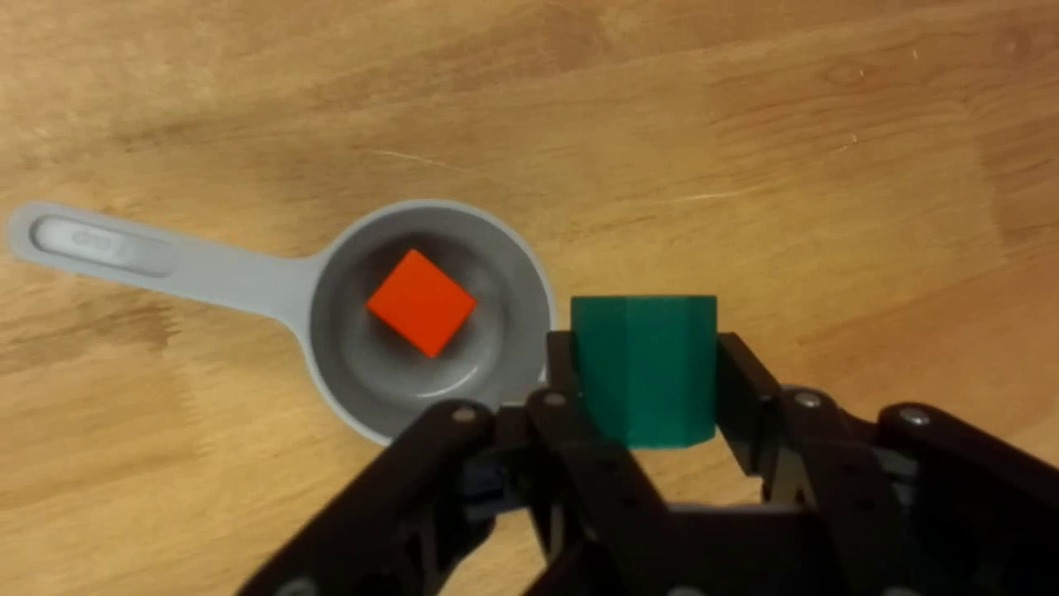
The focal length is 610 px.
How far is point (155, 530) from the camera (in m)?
0.23
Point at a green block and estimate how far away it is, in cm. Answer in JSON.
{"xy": [645, 373], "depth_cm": 15.4}
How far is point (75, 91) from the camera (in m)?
0.23
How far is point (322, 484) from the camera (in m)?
0.25
